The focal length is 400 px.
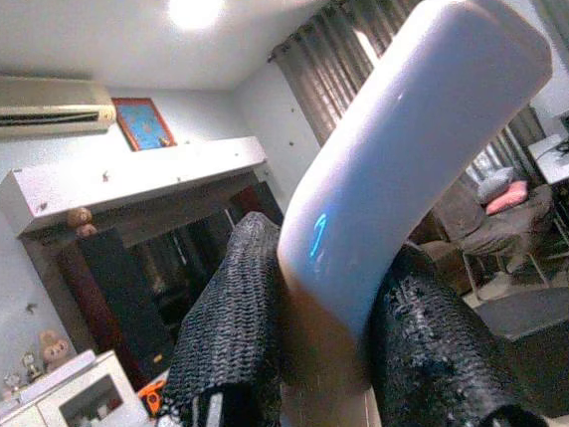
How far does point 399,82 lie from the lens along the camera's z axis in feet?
0.223

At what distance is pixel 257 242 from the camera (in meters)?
0.078

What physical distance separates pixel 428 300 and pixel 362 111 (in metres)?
0.034

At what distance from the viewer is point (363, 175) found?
0.225 feet

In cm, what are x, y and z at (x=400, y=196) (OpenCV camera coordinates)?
(2.0, -0.3, 6.9)

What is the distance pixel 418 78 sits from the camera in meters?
0.067

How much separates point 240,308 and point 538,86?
0.210 feet

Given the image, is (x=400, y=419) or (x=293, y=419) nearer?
(x=400, y=419)

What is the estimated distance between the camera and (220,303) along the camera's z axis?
0.206 feet

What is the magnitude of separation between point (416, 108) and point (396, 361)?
4.0cm

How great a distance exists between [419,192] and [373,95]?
0.062 ft

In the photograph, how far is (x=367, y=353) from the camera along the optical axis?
0.242 feet

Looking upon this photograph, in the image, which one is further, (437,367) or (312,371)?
(312,371)

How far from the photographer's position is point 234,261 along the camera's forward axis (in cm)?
7.2

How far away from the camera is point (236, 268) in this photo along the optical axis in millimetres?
70

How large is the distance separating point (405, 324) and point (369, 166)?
0.026 metres

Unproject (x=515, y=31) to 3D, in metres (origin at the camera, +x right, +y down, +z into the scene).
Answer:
(0.039, -0.030, 0.066)

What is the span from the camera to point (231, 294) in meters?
0.064

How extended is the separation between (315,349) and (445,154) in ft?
0.136

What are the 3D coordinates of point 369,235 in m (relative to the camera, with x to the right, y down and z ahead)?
(0.015, 0.004, 0.069)
